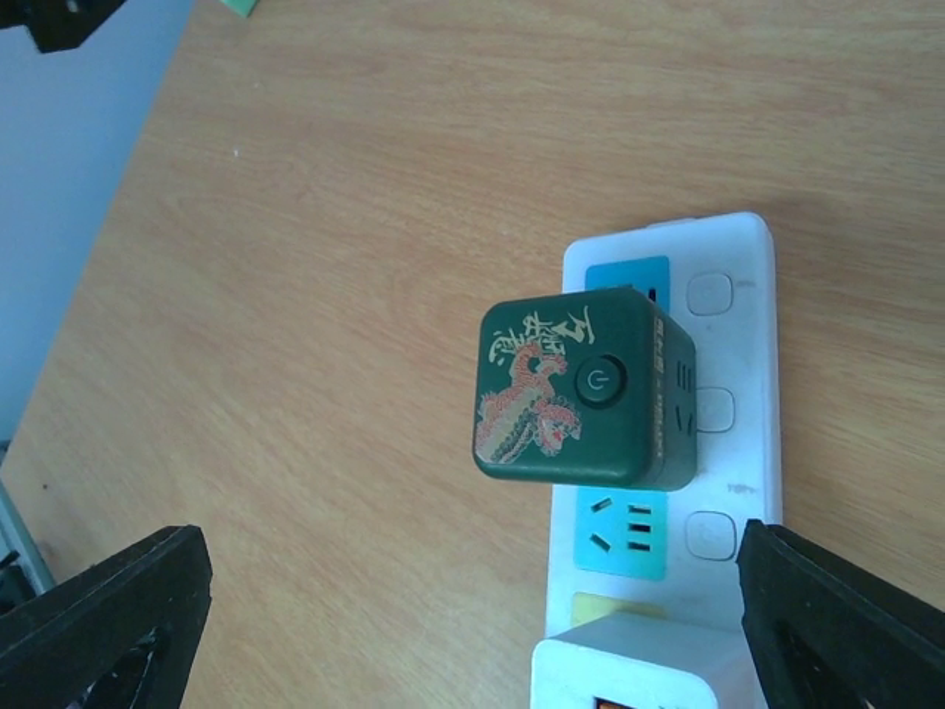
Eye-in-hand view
Which way, left or right, should you tell someone standing in front of the camera and facing it to turn so the teal outlet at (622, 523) is straight ahead?
A) right B) left
-> B) left
Should a person facing the camera turn left to look at the teal outlet?
A) yes B) no
-> A) yes
